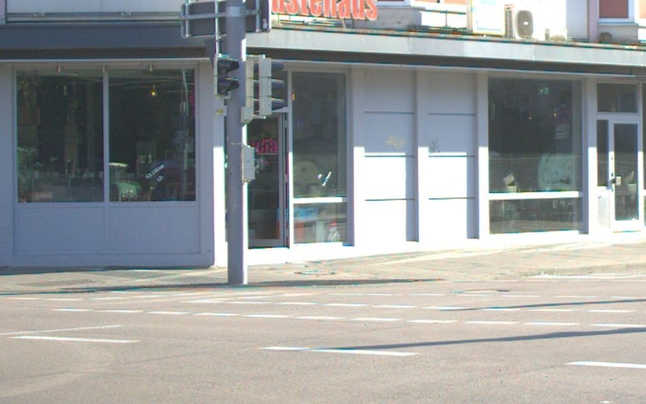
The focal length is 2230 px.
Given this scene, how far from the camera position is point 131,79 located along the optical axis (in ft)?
116

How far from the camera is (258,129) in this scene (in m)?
31.6

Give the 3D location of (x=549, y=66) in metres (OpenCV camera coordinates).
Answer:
(4.05, -2.41, 39.69)

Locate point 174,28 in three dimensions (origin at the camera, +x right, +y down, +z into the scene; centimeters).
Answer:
(-227, -261, 3402)

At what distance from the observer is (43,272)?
112 feet

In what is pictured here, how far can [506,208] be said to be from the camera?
40.2m

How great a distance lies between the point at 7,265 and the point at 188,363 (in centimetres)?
1814

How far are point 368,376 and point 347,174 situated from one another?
21.2 metres

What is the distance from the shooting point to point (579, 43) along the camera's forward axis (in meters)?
41.3

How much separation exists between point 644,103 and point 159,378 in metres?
33.0

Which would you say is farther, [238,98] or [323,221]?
[323,221]

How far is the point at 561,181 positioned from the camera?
4319 centimetres

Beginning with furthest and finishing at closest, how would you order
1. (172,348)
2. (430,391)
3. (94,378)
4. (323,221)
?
(323,221)
(172,348)
(94,378)
(430,391)

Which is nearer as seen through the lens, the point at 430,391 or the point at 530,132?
the point at 430,391

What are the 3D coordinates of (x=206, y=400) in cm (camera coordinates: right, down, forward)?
(-76, 128, 1460)

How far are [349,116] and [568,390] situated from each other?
102 ft

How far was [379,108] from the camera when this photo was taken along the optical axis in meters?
37.6

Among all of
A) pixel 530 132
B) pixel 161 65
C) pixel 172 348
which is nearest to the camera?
pixel 172 348

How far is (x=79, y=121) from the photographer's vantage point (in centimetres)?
4013

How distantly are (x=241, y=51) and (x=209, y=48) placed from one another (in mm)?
1765

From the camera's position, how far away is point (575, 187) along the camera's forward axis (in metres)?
43.2

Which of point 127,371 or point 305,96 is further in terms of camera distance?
point 305,96

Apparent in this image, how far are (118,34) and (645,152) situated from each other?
1729 centimetres
